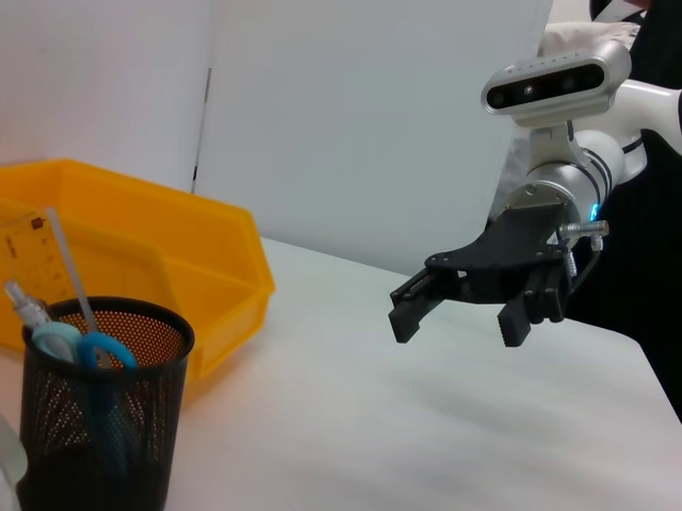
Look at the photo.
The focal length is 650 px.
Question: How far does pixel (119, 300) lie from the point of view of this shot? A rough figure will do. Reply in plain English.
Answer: The range from the camera to pixel (119, 300) is 372 mm.

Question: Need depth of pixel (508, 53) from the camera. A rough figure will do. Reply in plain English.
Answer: Along the camera's viewing axis, pixel (508, 53) is 794 mm out.

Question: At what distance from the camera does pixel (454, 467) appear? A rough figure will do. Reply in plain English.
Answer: Along the camera's viewing axis, pixel (454, 467) is 462 mm out.

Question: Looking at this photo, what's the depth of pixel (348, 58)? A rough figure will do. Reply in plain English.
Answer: The camera sees pixel (348, 58) at a depth of 819 mm.

